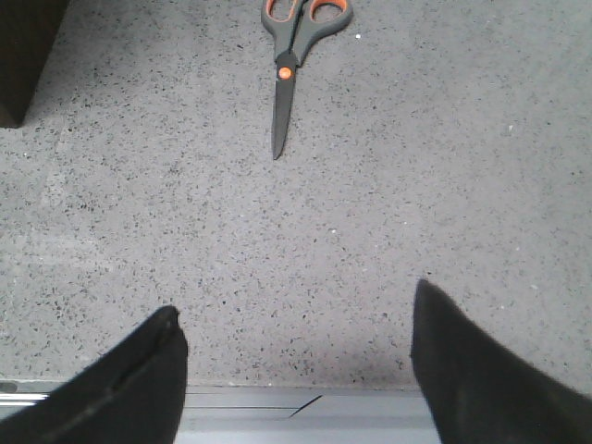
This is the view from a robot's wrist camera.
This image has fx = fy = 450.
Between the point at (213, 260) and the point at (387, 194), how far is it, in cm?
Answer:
Roughly 13.4cm in a straight line.
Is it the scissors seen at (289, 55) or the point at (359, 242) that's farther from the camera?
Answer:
The scissors seen at (289, 55), by depth.
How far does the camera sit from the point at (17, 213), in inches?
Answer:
11.8in, roughly.
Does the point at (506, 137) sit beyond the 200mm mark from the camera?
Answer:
yes
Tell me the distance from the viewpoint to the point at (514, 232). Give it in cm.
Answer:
The depth is 33.1cm.
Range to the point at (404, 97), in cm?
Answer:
The point at (404, 97) sits about 38.1cm away.
